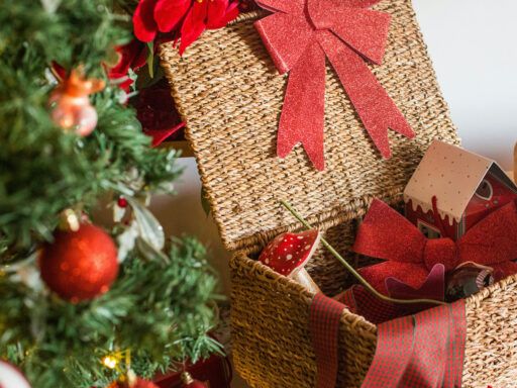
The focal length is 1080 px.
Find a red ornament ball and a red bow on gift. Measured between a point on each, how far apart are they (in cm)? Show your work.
Red ornament ball: at (80, 263), depth ≈ 85.1 cm
Red bow on gift: at (439, 251), depth ≈ 140.9 cm
Gap in the image plane ≈ 30.9 cm
Depth gap = 140.9 − 85.1 = 55.8 cm
Total distance = √(gap in the image plane² + depth gap²) = √(30.9² + 55.8²) = 63.8 cm
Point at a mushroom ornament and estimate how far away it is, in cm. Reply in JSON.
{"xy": [292, 256], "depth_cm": 130.0}
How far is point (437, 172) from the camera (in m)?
1.43
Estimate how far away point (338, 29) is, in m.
1.40
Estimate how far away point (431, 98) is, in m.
1.51
